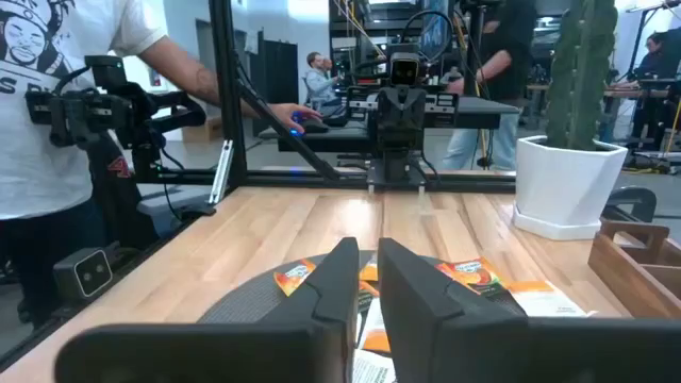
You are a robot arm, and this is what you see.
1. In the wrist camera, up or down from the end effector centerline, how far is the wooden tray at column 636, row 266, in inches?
down 5.7
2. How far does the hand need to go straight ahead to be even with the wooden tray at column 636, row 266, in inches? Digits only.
8.6
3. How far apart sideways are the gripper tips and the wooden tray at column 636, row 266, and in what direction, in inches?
right 12.1
